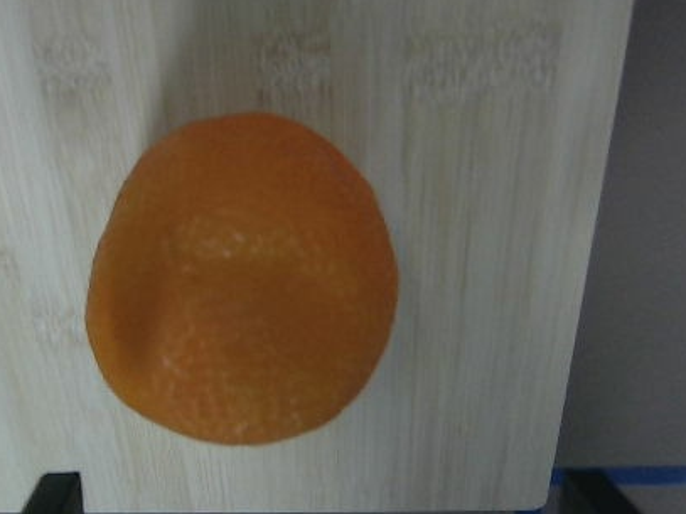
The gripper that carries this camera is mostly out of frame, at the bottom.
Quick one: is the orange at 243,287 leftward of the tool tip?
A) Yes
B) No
A)
